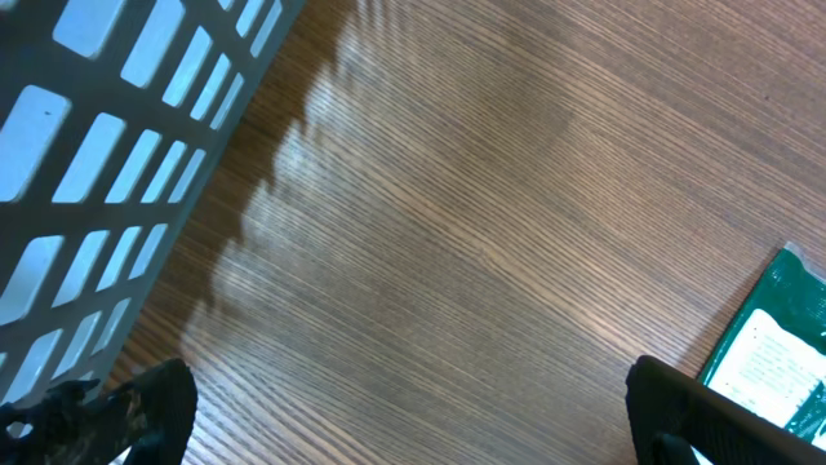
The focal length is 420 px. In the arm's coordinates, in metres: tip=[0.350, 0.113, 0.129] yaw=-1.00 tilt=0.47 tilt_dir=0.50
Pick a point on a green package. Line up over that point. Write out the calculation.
Green package: pixel (764, 368)
Spot straight below the gripper: (404, 296)
Offset right in the image: about 0.205 m
Offset up in the image: about -0.040 m
Image right, in the arm's axes = (cos(yaw), sin(yaw)) = (cos(-1.00), sin(-1.00)) = (0.540, -0.841)
Image up, in the arm's axes = (-sin(yaw), cos(yaw)) = (0.841, 0.540)
Move = offset right * image right + offset up * image up = 0.205 * (0.540, -0.841) + (-0.040) * (0.841, 0.540) = (0.077, -0.194) m
New position = tip + move = (0.350, 0.113) + (0.077, -0.194) = (0.427, -0.081) m
Distance to move = sqrt(0.077^2 + (-0.194)^2) = 0.209 m
Already lined up (within 0.02 m)? 0.209 >= 0.02, so no
